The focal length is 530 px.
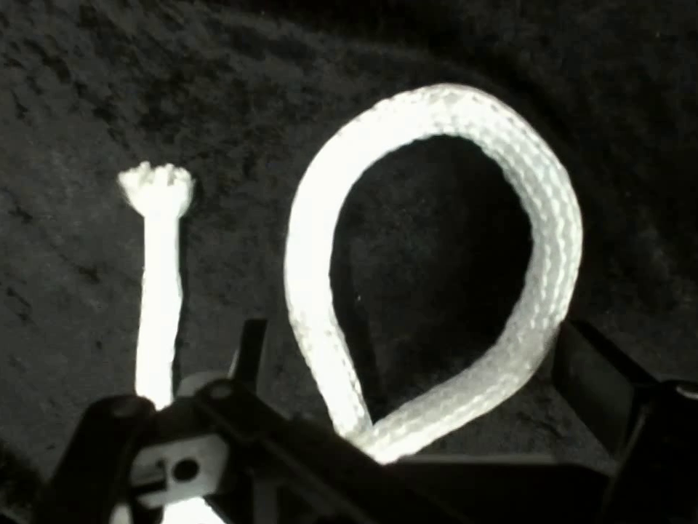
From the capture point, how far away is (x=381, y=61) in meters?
0.160

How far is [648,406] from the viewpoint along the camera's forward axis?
0.372ft

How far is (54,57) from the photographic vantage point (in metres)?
0.170

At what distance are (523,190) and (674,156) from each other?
43 mm

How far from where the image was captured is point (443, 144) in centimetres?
16.7

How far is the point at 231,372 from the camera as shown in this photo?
0.128m

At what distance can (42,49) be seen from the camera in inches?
6.68

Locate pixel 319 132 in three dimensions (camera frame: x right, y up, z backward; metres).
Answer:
(-0.010, 0.041, -0.170)

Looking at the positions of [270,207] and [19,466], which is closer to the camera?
[270,207]

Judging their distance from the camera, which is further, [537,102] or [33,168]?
[33,168]

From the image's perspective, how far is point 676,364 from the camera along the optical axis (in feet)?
0.604

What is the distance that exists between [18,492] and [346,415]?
0.165m

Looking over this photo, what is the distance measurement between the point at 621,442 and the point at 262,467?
0.295 feet

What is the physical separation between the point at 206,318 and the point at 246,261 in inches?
1.18

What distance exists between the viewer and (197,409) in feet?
0.358

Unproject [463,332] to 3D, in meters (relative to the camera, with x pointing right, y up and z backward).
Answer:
(0.040, -0.025, -0.190)

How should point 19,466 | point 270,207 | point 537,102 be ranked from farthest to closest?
1. point 19,466
2. point 270,207
3. point 537,102
